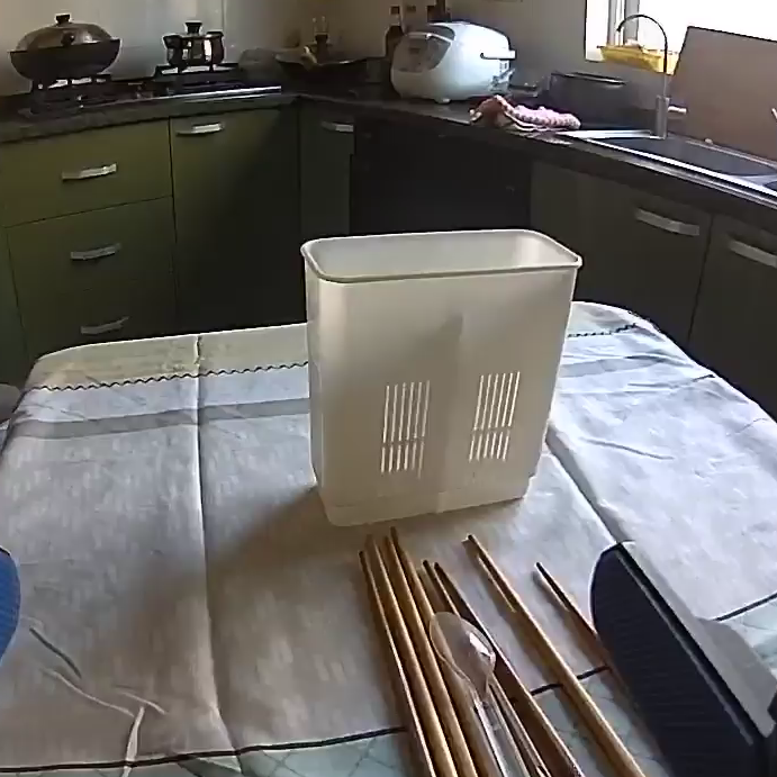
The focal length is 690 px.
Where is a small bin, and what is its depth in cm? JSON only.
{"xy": [435, 335], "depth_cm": 35.0}
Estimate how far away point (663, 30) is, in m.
1.410
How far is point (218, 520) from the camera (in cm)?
41.5
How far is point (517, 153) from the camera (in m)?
1.288
